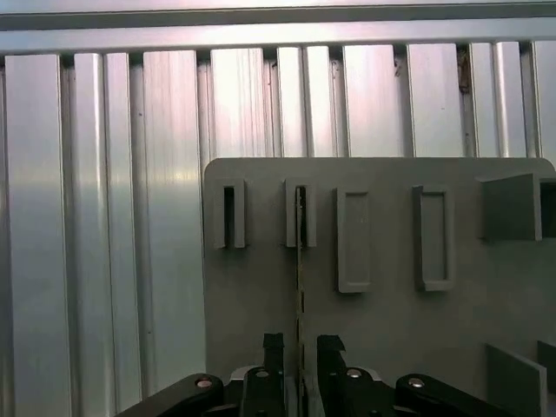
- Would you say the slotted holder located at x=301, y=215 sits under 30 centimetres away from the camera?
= Yep.
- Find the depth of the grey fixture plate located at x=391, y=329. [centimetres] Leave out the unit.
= 19.5
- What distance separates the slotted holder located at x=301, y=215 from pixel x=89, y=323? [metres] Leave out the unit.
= 0.137
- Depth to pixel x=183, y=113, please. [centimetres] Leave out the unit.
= 20.2
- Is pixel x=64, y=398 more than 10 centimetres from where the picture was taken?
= Yep.
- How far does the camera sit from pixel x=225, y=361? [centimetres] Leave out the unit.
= 19.2
